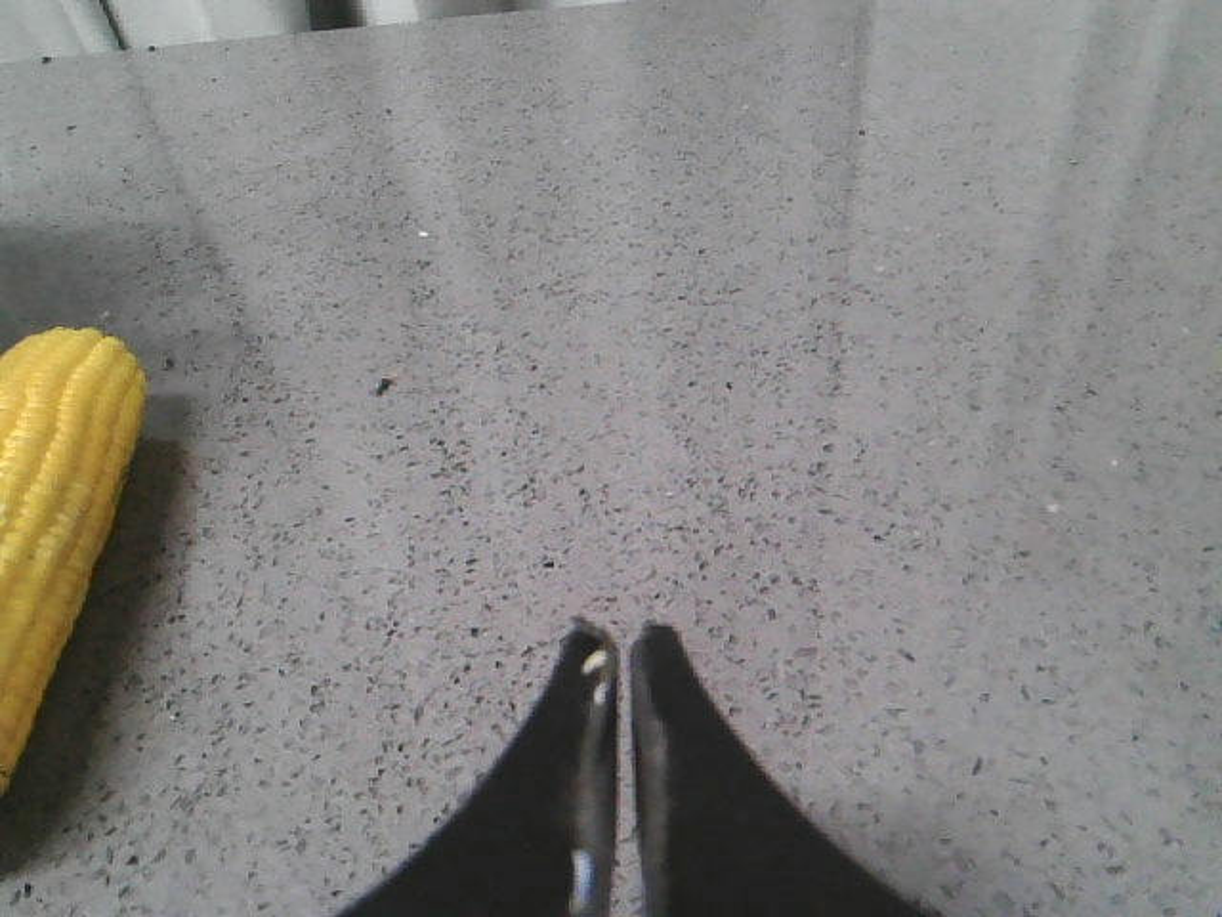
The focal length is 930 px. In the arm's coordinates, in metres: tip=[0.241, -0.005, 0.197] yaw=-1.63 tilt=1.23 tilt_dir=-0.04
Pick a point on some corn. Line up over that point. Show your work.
Corn: at (69, 383)
Where the gripper would land: below the picture
Gap right in the picture ≈ -0.151 m
Gap up in the picture ≈ 0.139 m
Picture right, in the arm's axes = (cos(yaw), sin(yaw)) = (cos(-1.63), sin(-1.63)) = (-0.059, -0.998)
Picture up, in the arm's axes = (-sin(yaw), cos(yaw)) = (0.998, -0.059)
Move = gap right * picture right + gap up * picture up = -0.151 * (-0.059, -0.998) + 0.139 * (0.998, -0.059) = (0.148, 0.142) m
Goal = tip + move = (0.241, -0.005) + (0.148, 0.142) = (0.389, 0.137) m
Distance to move = sqrt(0.148^2 + 0.142^2) = 0.205 m
Lined up before moving (within 0.02 m)? 0.205 >= 0.02, so no
